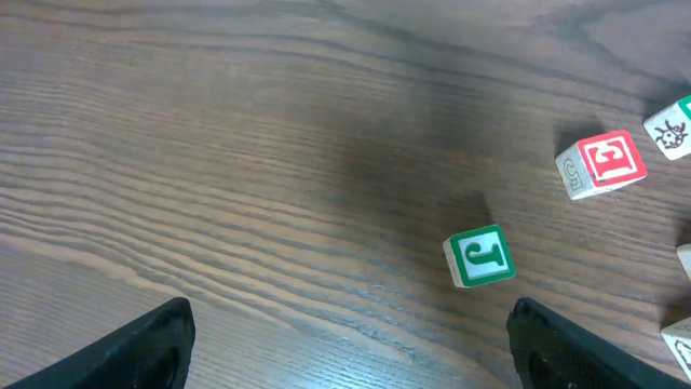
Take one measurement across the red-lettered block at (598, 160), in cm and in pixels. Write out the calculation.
True span ≈ 3.1 cm
Edge pixels: (589, 138), (610, 189)
Apparent span = sqrt((610 - 589)^2 + (189 - 138)^2) = 55 px
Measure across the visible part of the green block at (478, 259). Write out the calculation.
True span ≈ 3.0 cm
Edge pixels: (471, 230), (485, 283)
Apparent span = sqrt((485 - 471)^2 + (283 - 230)^2) = 55 px
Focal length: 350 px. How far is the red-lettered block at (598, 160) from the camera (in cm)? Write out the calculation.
Distance from the camera = focal length * true span / apparent span = 350 * 3.1 / 55 = 19.7 cm
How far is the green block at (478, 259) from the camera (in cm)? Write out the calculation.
Distance from the camera = focal length * true span / apparent span = 350 * 3.0 / 55 = 19.1 cm
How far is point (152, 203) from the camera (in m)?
0.264
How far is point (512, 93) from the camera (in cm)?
24.7
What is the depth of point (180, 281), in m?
0.247
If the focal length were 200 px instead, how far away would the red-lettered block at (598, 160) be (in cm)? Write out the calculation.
Distance from the camera = focal length * true span / apparent span = 200 * 3.1 / 55 = 11.3 cm
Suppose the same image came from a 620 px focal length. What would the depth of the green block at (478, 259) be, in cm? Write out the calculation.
Distance from the camera = focal length * true span / apparent span = 620 * 3.0 / 55 = 33.8 cm
